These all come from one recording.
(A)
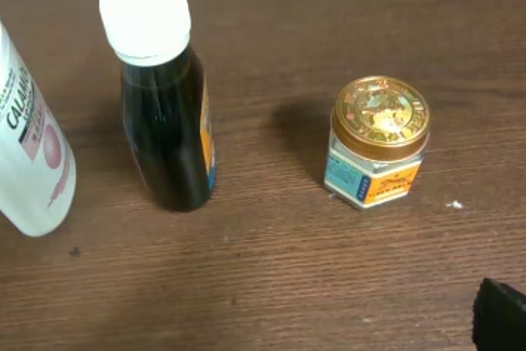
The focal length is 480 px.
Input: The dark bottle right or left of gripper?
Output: left
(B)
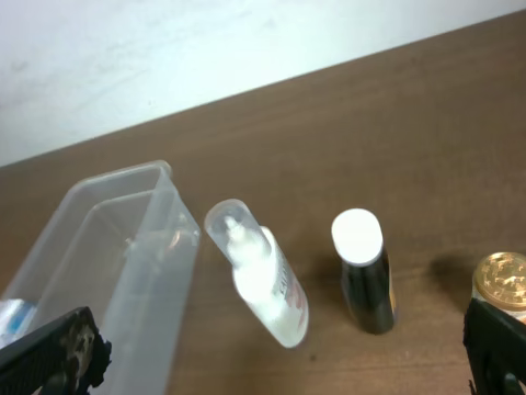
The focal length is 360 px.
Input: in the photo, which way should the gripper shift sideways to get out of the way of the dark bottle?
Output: left
